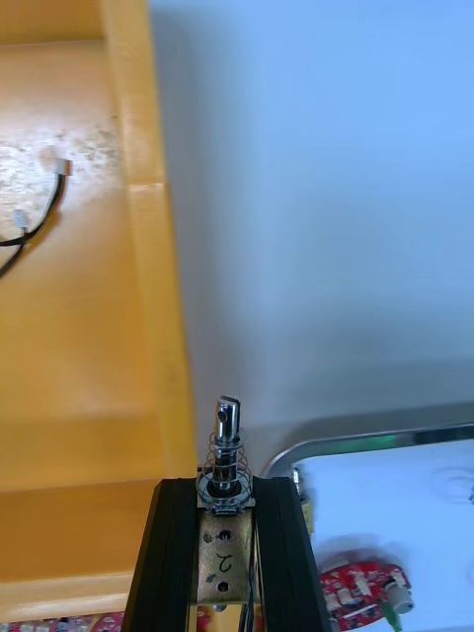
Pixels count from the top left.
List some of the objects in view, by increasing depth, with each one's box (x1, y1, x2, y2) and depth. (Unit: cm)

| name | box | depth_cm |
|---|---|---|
| black cable with connector | [0, 159, 69, 278] | 21.0 |
| yellow plastic bin | [0, 0, 196, 621] | 25.2 |
| red circuit board | [320, 561, 411, 632] | 29.4 |

